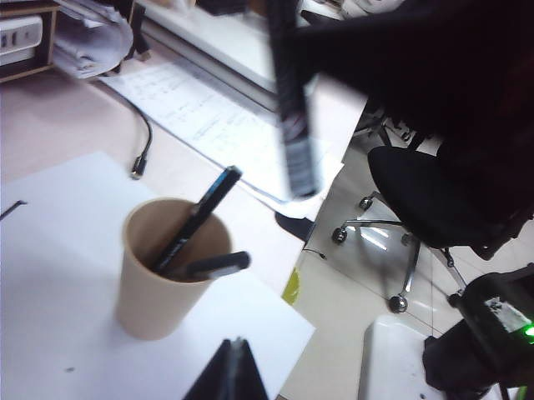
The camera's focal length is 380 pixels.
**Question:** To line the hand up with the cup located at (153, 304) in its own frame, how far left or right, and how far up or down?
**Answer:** Move 7.1cm to the left and 10.1cm down.

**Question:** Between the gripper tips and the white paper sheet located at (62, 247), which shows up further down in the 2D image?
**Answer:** The gripper tips are further down in the 2D image.

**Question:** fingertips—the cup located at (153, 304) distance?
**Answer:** About 17.1cm.

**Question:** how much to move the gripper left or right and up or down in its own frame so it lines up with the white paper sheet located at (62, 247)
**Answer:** Shift 16.8cm to the left and 10.8cm down.

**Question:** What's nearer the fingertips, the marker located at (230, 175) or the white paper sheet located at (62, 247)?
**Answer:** The marker sits closer.

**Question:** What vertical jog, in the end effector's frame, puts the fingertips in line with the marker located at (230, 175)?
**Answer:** It's 3.2cm down in the gripper's frame.

